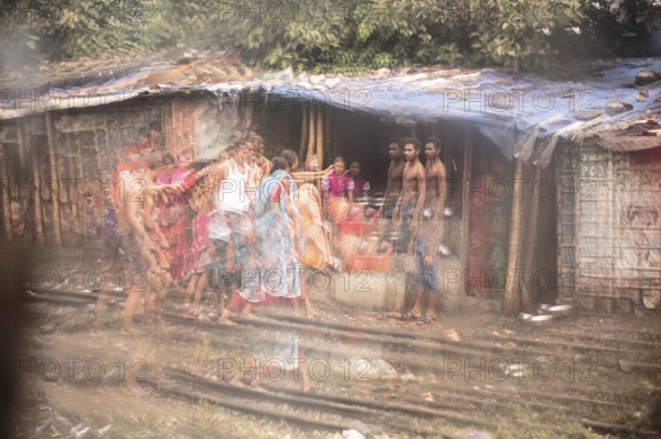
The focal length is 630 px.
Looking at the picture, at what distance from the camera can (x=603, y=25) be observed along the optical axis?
6.04m

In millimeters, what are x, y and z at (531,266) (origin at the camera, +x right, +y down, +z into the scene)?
(1735, 408, 5451)

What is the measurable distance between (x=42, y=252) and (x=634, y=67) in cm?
608

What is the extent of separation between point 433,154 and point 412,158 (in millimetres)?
188

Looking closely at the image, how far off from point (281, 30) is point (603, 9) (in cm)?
311

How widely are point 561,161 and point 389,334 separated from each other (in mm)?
2108

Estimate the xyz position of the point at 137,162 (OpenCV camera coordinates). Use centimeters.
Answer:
(-189, -56, 616)

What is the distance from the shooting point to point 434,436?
16.9 ft

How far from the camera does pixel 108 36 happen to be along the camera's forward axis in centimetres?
731

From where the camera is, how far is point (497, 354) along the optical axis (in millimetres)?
5355

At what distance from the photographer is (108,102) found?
244 inches

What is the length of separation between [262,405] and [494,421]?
2000mm

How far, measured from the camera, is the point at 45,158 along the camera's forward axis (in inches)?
257

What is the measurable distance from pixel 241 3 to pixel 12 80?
2.61 meters

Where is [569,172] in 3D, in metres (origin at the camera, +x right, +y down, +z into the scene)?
(2.04, -0.40, 5.40)

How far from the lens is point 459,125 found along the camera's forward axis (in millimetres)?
5447

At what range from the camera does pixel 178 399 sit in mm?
5832

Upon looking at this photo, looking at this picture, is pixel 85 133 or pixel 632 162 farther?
pixel 85 133

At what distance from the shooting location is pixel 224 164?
5.99 metres
